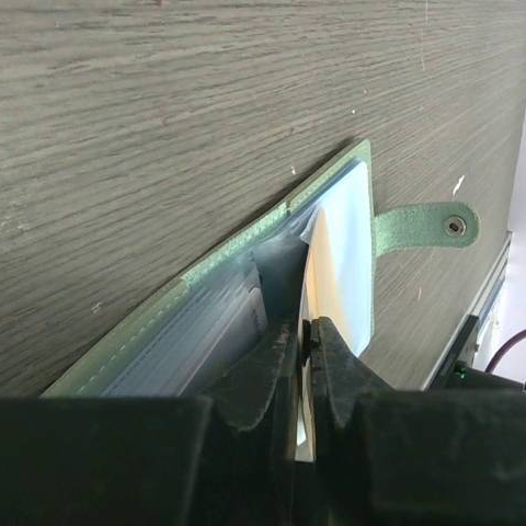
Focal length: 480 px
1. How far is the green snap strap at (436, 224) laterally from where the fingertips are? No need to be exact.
right 6cm
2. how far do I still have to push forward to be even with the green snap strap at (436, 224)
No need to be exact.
about 7cm
